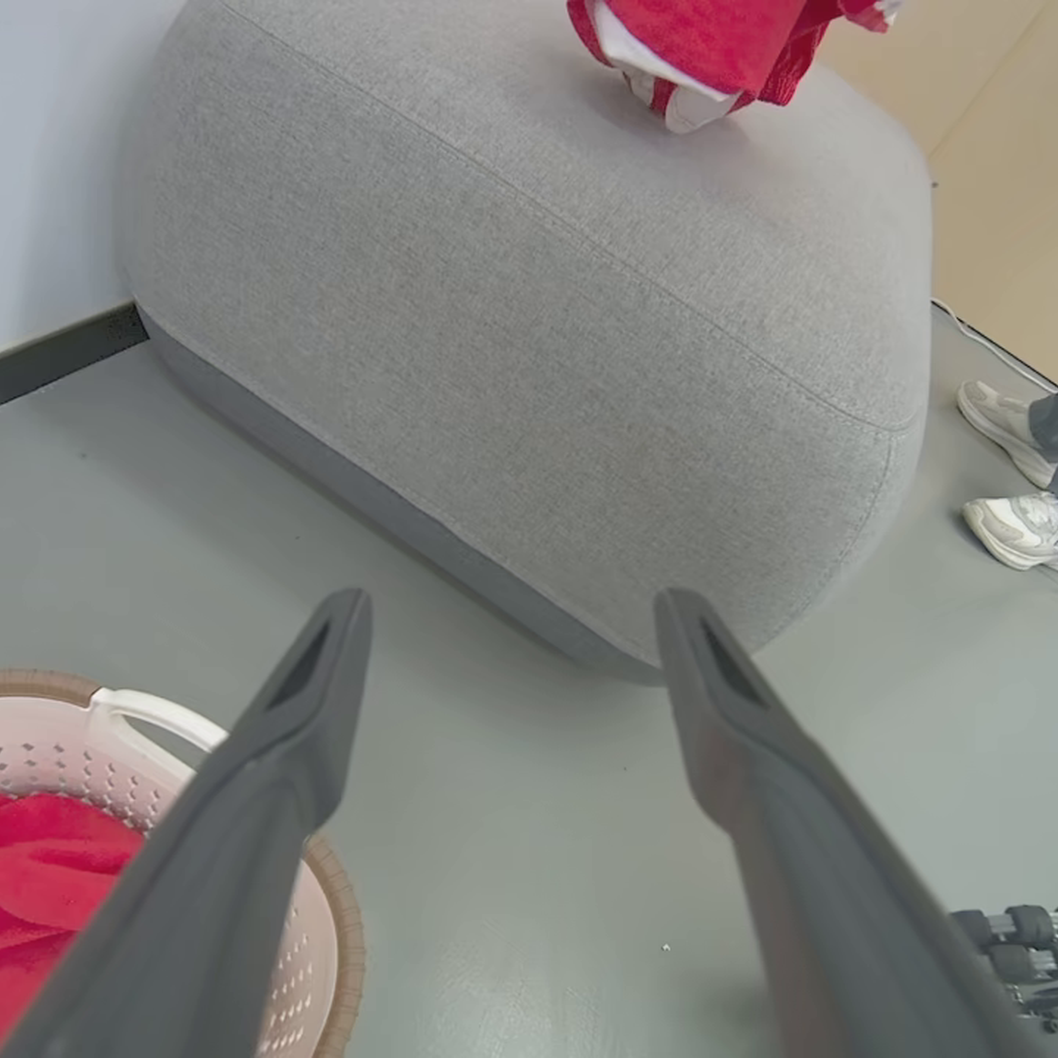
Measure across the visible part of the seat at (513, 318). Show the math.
Actual span: about 53.5 cm
Endpoints: (119, 217), (925, 424)
Span in pixels = sqrt((925 - 119)^2 + (424 - 217)^2) = 832 px
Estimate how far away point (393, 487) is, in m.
0.505
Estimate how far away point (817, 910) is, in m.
0.069
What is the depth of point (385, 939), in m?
0.417
